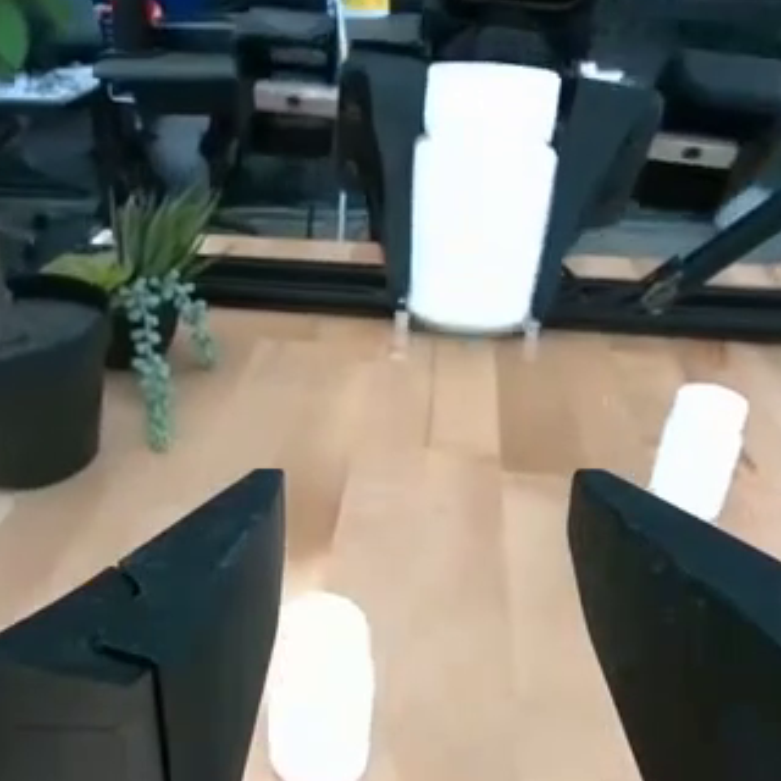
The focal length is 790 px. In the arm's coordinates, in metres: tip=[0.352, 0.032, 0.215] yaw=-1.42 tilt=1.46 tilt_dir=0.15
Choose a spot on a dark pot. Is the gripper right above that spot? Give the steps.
Dark pot: pixel (15, 396)
Where the gripper would land: below the image
Gap right in the image ≈ -0.177 m
Gap up in the image ≈ 0.278 m
Image right, in the arm's axes = (cos(yaw), sin(yaw)) = (cos(-1.42), sin(-1.42)) = (0.150, -0.989)
Image up, in the arm's axes = (-sin(yaw), cos(yaw)) = (0.989, 0.150)
Move = gap right * image right + gap up * image up = -0.177 * (0.150, -0.989) + 0.278 * (0.989, 0.150) = (0.248, 0.217) m
New position = tip + move = (0.352, 0.032) + (0.248, 0.217) = (0.600, 0.249) m
Length of the move = sqrt(0.248^2 + 0.217^2) = 0.330 m
Lined up (within 0.02 m)? 0.330 >= 0.02, so no
